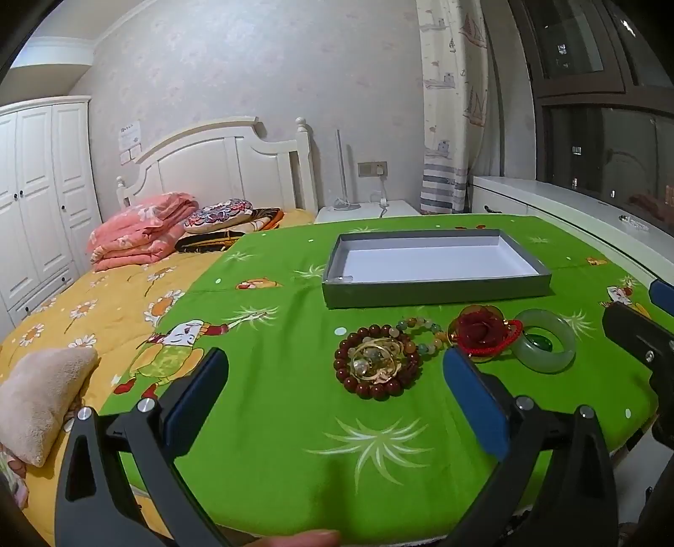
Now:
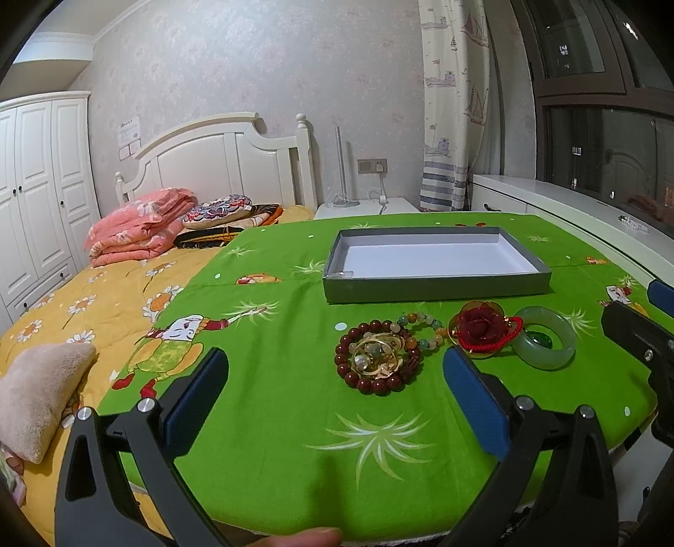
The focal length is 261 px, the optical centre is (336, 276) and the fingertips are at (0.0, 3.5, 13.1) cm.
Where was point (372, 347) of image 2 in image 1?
[371, 352]
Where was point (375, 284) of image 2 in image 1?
[375, 288]
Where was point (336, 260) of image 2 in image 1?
[335, 265]
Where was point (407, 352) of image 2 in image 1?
[406, 356]
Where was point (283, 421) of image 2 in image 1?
[284, 426]
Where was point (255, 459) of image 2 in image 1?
[256, 463]
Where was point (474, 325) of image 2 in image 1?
[474, 329]
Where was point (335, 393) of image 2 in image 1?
[335, 398]
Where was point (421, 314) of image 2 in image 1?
[421, 318]
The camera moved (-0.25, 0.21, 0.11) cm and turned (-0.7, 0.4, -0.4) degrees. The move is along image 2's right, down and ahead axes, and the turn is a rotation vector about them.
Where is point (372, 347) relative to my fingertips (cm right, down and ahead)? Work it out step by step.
Match in image 1: (371, 352)
Lens distortion: small
Without the rotation = (371, 352) rotated by (0.7, -0.4, 0.4) degrees = (369, 349)
Parallax in x = 369 - 372 = -3 px, too small to triangulate
Estimated depth ≈ 21.4 cm
Right of the camera ≈ 3.1 cm
Down from the camera ≈ 6.0 cm
Offset = (right, down, depth) - fingertips = (3.1, 6.0, 21.4) - (0.0, 3.5, 13.1) = (3.1, 2.5, 8.3) cm
Would the fingertips close on that exact spot? no
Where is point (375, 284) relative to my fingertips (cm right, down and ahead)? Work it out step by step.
Match in image 1: (375, 288)
Lens distortion: small
Without the rotation = (375, 288) rotated by (0.7, -0.4, 0.4) degrees = (373, 285)
Parallax in x = 373 - 375 = -2 px, too small to triangulate
Estimated depth ≈ 27.7 cm
Right of the camera = (x - centre x) × depth / focal length = (375 - 336) × 27.7 / 261 = 4.1 cm
Down from the camera = (y - centre y) × depth / focal length = (284 - 276) × 27.7 / 261 = 0.8 cm
Offset = (right, down, depth) - fingertips = (4.1, 0.8, 27.7) - (0.0, 3.5, 13.1) = (4.1, -2.7, 14.6) cm
Would the fingertips close on that exact spot? no
